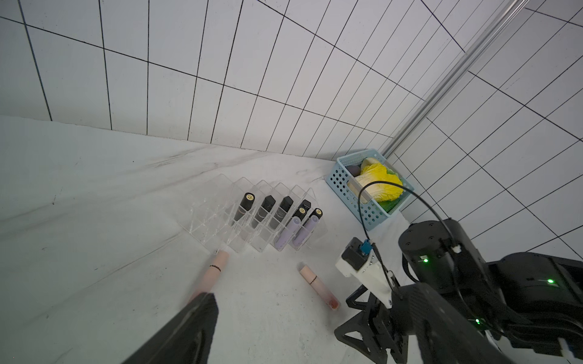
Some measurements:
Aligning the TCP with the organizer at pixel (x=211, y=224) requires a shift to the left.
Distance from the fingertips to the frosted pink tube at pixel (x=308, y=274): 31 centimeters.
Counting only the direction the gripper points, the organizer at pixel (x=211, y=224) is ahead of the jaw tips by 23 centimeters.
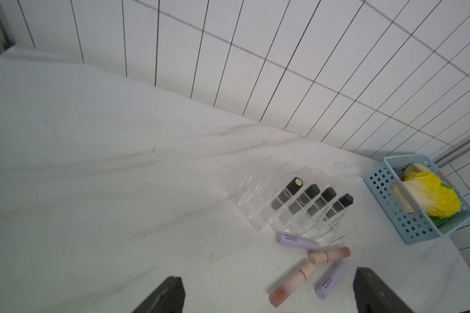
Aligning the TCP with the lilac tube at pixel (x=286, y=239) requires a shift to the right.
Counting only the direction the gripper points, the lilac tube at pixel (x=286, y=239) is ahead of the jaw tips by 19 centimeters.
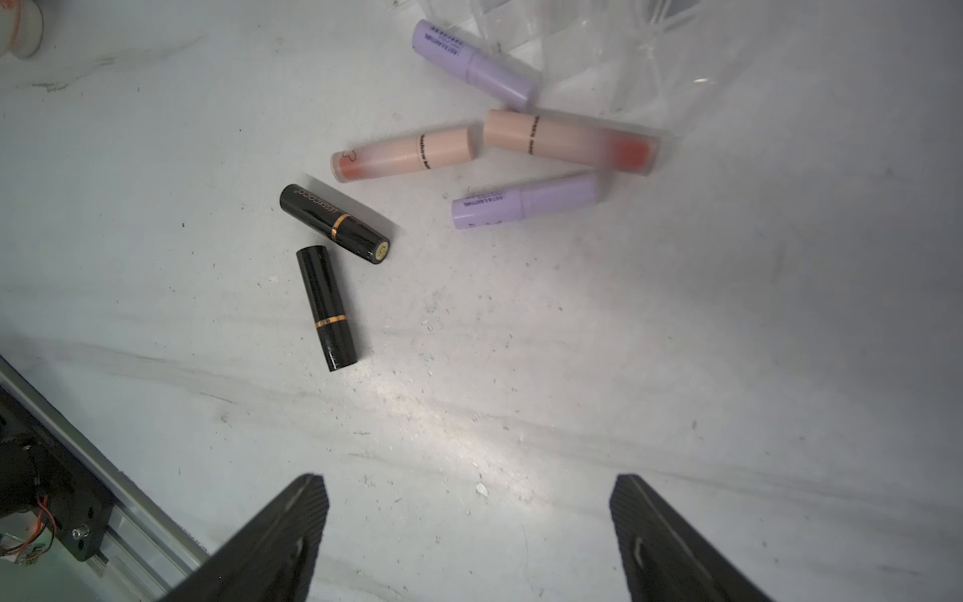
Aligning the TCP with the lipstick at pixel (x=600, y=147) requires a shift to the right.
Counting only the direction the gripper points, the lipstick at pixel (x=600, y=147) is ahead of the jaw tips by 13 centimeters.
